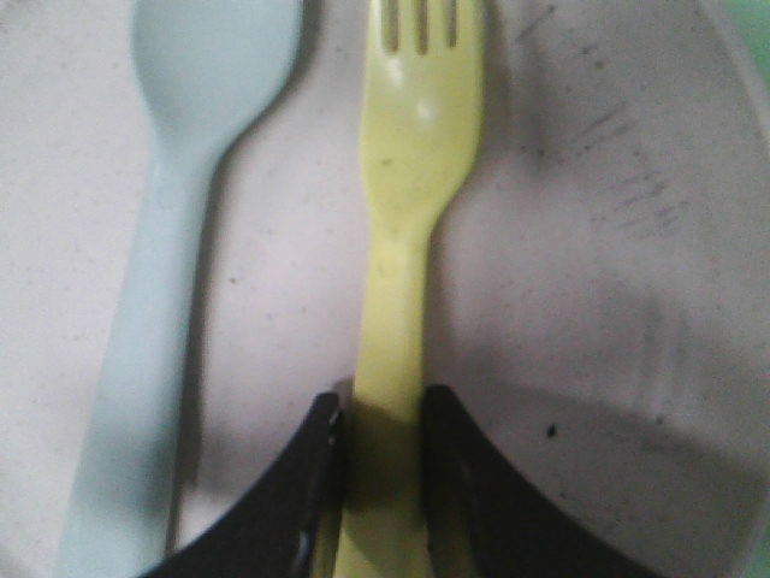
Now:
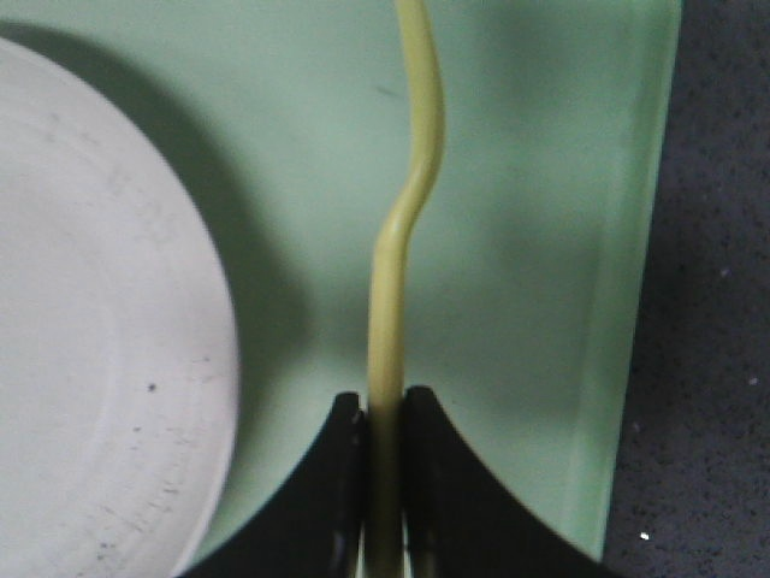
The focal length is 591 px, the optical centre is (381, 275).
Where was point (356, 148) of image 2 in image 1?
out of view
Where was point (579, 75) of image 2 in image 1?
out of view
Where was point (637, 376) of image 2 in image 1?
out of view
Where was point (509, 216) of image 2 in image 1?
out of view
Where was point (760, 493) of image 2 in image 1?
out of view
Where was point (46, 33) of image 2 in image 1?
out of view
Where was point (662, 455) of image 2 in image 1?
out of view
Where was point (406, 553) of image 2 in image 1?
on the gripper
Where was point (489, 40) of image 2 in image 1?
out of view
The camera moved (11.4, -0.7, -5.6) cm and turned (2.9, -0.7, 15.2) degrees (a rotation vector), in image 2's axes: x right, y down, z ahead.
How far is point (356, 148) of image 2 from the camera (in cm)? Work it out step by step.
In image 1: out of view, so can't triangulate
Depth by eye: about 18.5 cm
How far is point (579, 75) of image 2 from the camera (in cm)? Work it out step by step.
In image 1: out of view, so can't triangulate
Depth by eye: about 18.5 cm
